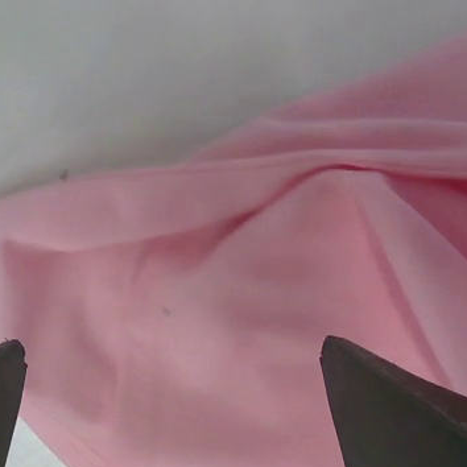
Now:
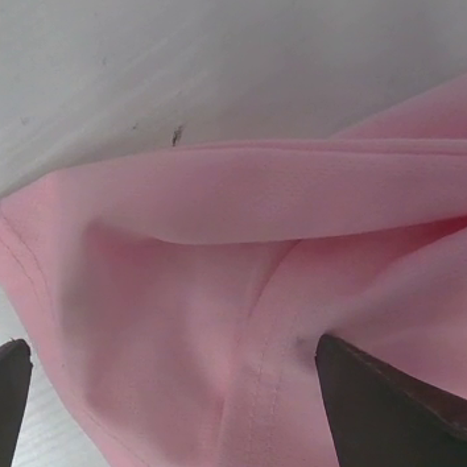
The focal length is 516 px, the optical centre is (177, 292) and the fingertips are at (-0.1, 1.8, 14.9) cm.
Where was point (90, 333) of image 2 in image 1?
[13, 324]
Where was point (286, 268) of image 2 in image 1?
[149, 259]
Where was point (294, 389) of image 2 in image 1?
[166, 351]
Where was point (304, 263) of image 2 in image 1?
[160, 254]
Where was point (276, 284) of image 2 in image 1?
[143, 272]
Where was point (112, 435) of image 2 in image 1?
[36, 407]
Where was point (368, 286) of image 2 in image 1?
[203, 266]
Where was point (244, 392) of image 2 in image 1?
[131, 358]
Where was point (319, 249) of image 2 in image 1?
[170, 243]
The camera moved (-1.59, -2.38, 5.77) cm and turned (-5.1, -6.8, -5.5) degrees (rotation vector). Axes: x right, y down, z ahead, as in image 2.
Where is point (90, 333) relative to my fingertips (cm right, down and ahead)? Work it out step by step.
Same point in image 1: (13, 324)
Lens distortion: small
Without the rotation = (13, 324) rotated by (5.1, 6.8, 5.5) degrees = (78, 265)
Disparity in y = 265 − 333 = -68 px
Pixels from centre = 265 − 292 = -27 px
Depth = (focal length × move down − pixels from centre × move ahead) ÷ disparity = (516 × (-2.38) − (-27) × 5.77) ÷ (-68) = (-1228.08 − (-155.79)) ÷ (-68) = -1072.29 ÷ (-68) = 15.8 cm
Right of the camera = (x − centre x) × depth ÷ focal length = (90 − 177) × 15.8 ÷ 516 = -2.7 cm
Down from the camera = (y − centre y) × depth ÷ focal length = (333 − 292) × 15.8 ÷ 516 = 1.3 cm
From the fingertips = (right, down, depth) − fingertips = (-2.7, 1.3, 15.8) − (-0.1, 1.8, 14.9) = (-2.6, -0.5, 0.9) cm
Between the fingers? maybe
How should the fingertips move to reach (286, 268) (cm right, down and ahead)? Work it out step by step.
Same point in image 1: (149, 259)
Lens distortion: small
Without the rotation = (149, 259) rotated by (5.1, 6.8, 5.5) degrees = (216, 213)
Disparity in x = 216 − 286 = -70 px
Pixels from centre = 216 − 177 = 39 px
Depth = (focal length × move right − pixels from centre × move ahead) ÷ disparity = (516 × (-1.59) − 39 × 5.77) ÷ (-70) = (-820.44 − 225.03) ÷ (-70) = -1045.47 ÷ (-70) = 14.9 cm
Right of the camera = (x − centre x) × depth ÷ focal length = (286 − 177) × 14.9 ÷ 516 = 3.1 cm
Down from the camera = (y − centre y) × depth ÷ focal length = (268 − 292) × 14.9 ÷ 516 = -0.7 cm
From the fingertips = (right, down, depth) − fingertips = (3.1, -0.7, 14.9) − (-0.1, 1.8, 14.9) = (3.2, -2.5, 0.0) cm
Between the fingers? no
